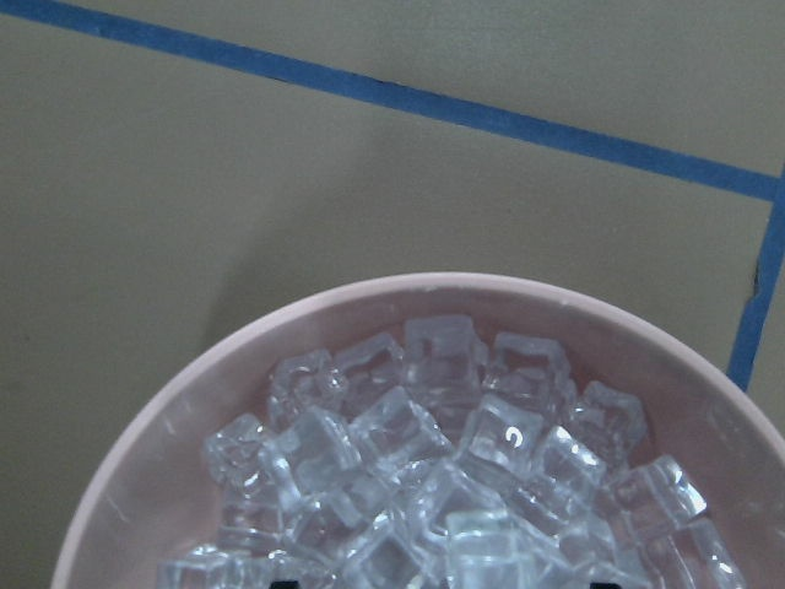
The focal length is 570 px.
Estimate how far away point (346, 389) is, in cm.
18.8
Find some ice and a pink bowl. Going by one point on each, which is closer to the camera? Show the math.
Ice: at (606, 417), depth ~ 18.6 cm
Pink bowl: at (149, 506), depth ~ 16.5 cm
Depths: 16.5 < 18.6
Answer: pink bowl
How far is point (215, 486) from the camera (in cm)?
18.6
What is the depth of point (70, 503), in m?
0.240
